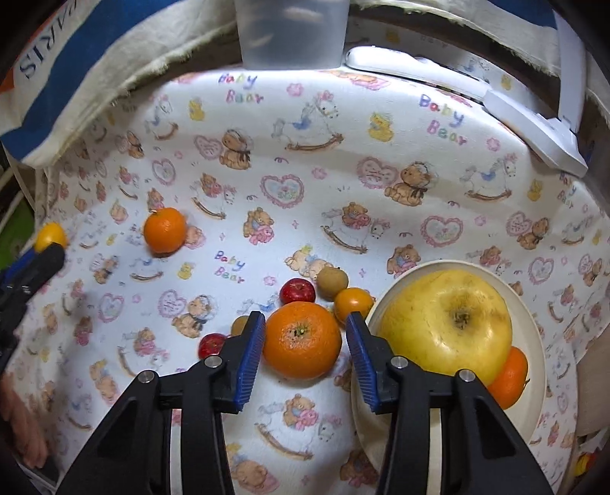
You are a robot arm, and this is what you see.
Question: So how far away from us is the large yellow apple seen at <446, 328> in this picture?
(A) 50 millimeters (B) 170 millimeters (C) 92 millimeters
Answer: (C) 92 millimeters

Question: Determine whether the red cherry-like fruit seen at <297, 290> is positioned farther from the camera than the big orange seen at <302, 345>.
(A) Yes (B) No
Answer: (A) Yes

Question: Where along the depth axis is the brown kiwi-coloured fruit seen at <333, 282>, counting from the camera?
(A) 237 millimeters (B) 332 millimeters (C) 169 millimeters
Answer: (C) 169 millimeters

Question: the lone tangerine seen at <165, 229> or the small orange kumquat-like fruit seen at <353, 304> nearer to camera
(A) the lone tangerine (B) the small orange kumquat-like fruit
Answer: (B) the small orange kumquat-like fruit

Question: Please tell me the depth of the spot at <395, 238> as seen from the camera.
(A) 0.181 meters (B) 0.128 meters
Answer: (A) 0.181 meters

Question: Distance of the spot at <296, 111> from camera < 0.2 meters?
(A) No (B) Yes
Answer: (B) Yes

